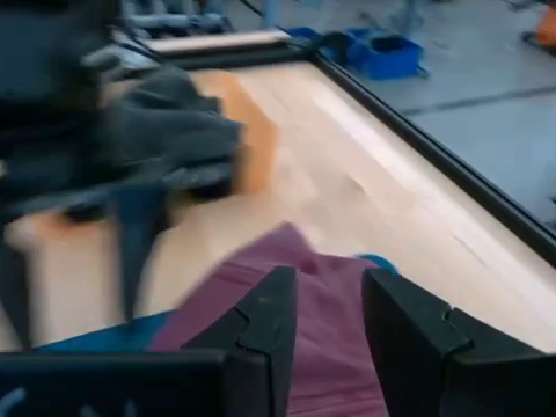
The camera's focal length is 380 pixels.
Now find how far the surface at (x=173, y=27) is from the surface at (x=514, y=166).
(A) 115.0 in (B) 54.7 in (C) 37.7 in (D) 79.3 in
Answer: D
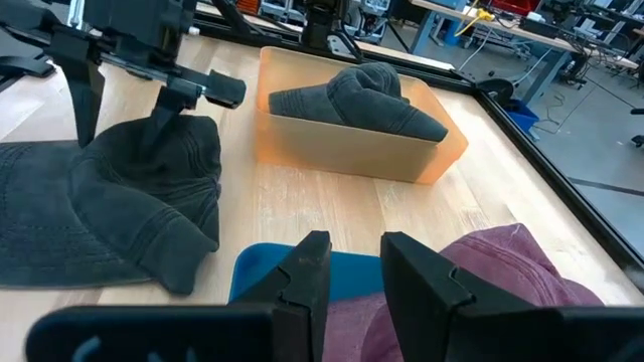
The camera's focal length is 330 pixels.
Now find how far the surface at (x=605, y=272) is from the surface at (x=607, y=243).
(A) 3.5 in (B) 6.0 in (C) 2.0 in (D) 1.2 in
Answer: C
